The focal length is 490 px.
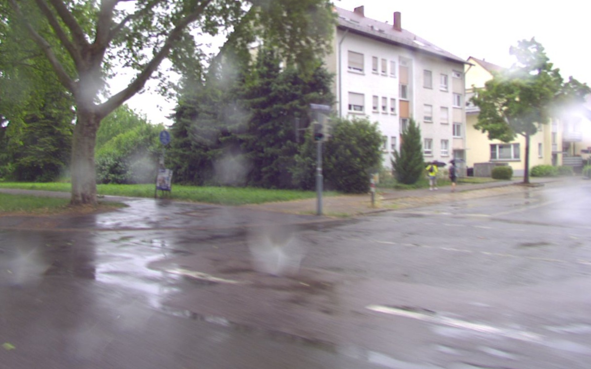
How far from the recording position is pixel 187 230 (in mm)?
12664

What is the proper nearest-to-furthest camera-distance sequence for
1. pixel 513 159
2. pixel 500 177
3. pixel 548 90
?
1. pixel 548 90
2. pixel 500 177
3. pixel 513 159

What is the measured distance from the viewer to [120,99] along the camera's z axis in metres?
16.1

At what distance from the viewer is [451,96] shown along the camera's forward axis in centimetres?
4536

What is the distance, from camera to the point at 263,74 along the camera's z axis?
1167 inches

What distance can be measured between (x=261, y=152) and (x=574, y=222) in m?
18.1

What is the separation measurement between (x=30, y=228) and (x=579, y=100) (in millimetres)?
36083

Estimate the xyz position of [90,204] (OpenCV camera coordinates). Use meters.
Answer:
(-6.75, 0.68, 15.65)

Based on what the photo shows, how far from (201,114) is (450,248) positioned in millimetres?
25897

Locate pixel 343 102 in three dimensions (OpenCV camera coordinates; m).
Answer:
(3.10, -5.34, 33.36)

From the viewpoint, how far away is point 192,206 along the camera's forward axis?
60.6 feet

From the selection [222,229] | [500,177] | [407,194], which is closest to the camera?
[222,229]

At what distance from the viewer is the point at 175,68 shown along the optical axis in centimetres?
2104

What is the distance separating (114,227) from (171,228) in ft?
5.06

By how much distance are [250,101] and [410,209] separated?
1564 centimetres

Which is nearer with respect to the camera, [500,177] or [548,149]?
[500,177]

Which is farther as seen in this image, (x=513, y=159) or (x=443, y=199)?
(x=513, y=159)

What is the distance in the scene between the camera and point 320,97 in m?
28.9

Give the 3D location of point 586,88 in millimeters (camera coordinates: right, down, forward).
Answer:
(18775, -6168, 34826)

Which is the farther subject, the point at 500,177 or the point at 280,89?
the point at 500,177

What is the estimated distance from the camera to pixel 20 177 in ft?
161

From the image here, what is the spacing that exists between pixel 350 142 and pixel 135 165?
20522mm

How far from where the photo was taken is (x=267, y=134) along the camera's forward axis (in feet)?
99.4
